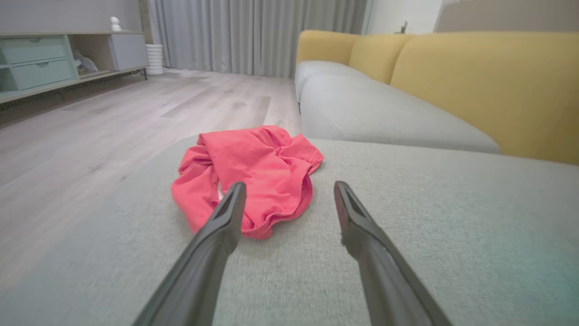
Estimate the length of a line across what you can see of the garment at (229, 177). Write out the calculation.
True span: about 15.3 cm
Opposite edges: (179, 173), (311, 186)
Span in pixels = sqrt((311 - 179)^2 + (186 - 173)^2) = 133 px
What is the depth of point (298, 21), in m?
3.183
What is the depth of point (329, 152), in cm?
39.4
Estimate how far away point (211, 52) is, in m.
3.348
